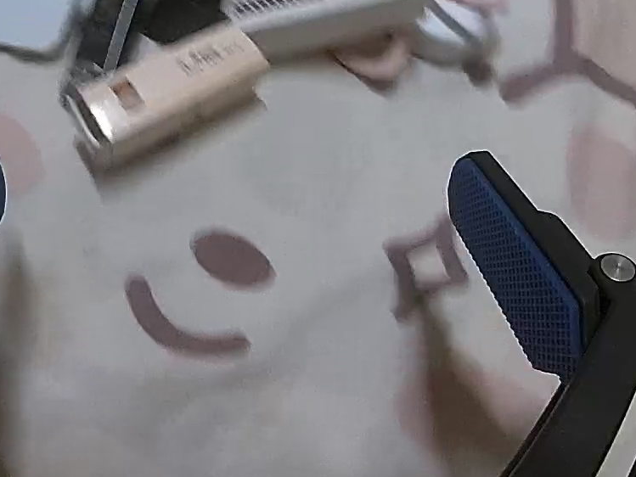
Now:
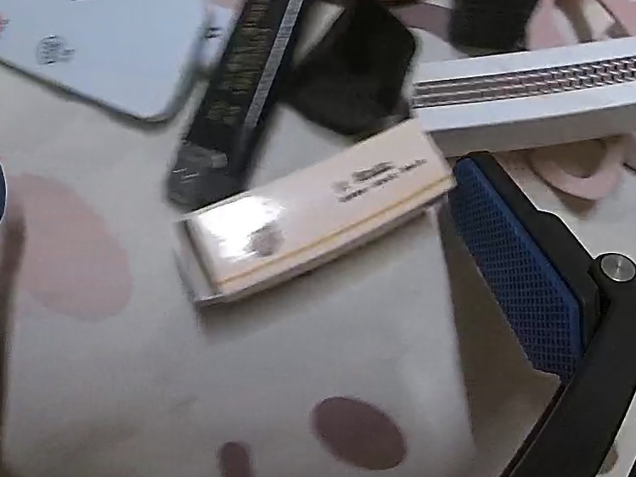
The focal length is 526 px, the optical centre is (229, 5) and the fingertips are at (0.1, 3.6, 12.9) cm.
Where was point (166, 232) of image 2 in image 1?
[65, 129]
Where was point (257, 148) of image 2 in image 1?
[125, 62]
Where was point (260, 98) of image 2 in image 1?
[124, 26]
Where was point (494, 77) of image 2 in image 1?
out of view
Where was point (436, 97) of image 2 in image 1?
[246, 7]
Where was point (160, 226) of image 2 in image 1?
[61, 125]
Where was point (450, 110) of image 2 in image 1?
[256, 14]
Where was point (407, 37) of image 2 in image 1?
out of view
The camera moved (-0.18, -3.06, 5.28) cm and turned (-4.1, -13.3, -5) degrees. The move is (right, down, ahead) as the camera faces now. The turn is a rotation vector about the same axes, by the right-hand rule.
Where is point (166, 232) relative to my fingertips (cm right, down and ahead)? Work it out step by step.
Match in image 1: (65, 129)
Lens distortion: noticeable, but triangulation still works here
Without the rotation = (65, 129) rotated by (4.1, 13.3, 5) degrees = (185, 76)
Parallax in y = 76 − 232 = -156 px
Pixels from centre = 76 − 5 = 71 px
Depth = (focal length × move down − pixels from centre × move ahead) / parallax = (526 × (-3.06) − 71 × 5.28) / (-156) = (-1609.56 − 374.88) / (-156) = -1984.44 / (-156) = 12.7 cm
Right of the camera ≈ -1.6 cm
Down from the camera ≈ 5.9 cm
From the fingertips = (right, down, depth) − fingertips = (-1.6, 5.9, 12.7) − (0.1, 3.6, 12.9) = (-1.7, 2.3, -0.2) cm
Between the fingers? no
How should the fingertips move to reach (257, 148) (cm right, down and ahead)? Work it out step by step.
Match in image 1: (125, 62)
Lens distortion: small
Without the rotation = (125, 62) rotated by (4.1, 13.3, 5) degrees = (246, 20)
Parallax in y = 20 − 148 = -128 px
Pixels from centre = 20 − 5 = 15 px
Depth = (focal length × move down − pixels from centre × move ahead) / parallax = (526 × (-3.06) − 15 × 5.28) / (-128) = (-1609.56 − 79.2) / (-128) = -1688.76 / (-128) = 13.2 cm
Right of the camera = (x − centre x) × depth / focal length = (257 − 229) × 13.2 / 526 = 0.7 cm
Down from the camera = (y − centre y) × depth / focal length = (148 − 5) × 13.2 / 526 = 3.6 cm
From the fingertips = (right, down, depth) − fingertips = (0.7, 3.6, 13.2) − (0.1, 3.6, 12.9) = (0.6, 0.0, 0.3) cm
Between the fingers? yes
